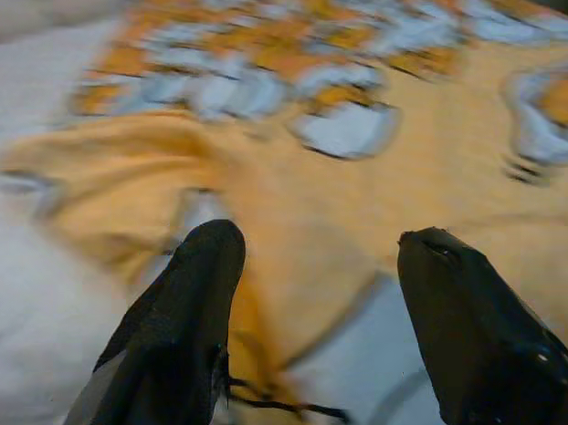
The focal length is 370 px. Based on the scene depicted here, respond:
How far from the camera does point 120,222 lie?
0.338 m

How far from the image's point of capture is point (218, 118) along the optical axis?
20.21 inches

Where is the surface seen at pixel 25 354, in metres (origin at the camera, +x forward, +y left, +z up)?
(0.342, 0.237, -0.130)

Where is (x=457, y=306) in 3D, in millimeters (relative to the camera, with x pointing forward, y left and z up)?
(71, -34, -18)

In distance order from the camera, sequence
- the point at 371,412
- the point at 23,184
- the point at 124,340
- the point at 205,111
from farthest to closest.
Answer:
1. the point at 205,111
2. the point at 23,184
3. the point at 371,412
4. the point at 124,340

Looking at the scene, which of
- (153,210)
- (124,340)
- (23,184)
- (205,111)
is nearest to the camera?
(124,340)

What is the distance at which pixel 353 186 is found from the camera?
0.381 metres

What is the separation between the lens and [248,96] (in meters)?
0.540

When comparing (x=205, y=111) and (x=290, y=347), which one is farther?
(x=205, y=111)

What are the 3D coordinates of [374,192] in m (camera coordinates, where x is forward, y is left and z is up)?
(0.371, -0.091, 0.019)

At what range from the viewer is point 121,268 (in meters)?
0.323

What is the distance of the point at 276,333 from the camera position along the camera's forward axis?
0.901 feet

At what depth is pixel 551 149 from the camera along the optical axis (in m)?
0.373

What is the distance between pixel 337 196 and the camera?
1.228ft

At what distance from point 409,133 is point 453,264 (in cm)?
37.9

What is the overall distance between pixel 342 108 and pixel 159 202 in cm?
26.6

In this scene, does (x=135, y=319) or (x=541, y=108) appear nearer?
(x=135, y=319)

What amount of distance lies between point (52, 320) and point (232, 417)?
0.191m

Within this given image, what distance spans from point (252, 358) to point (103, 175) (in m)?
0.251

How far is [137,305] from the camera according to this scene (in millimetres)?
68

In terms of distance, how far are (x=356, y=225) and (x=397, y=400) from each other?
14.8 centimetres

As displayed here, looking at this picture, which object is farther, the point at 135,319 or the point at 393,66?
the point at 393,66

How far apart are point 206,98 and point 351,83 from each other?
0.214 meters
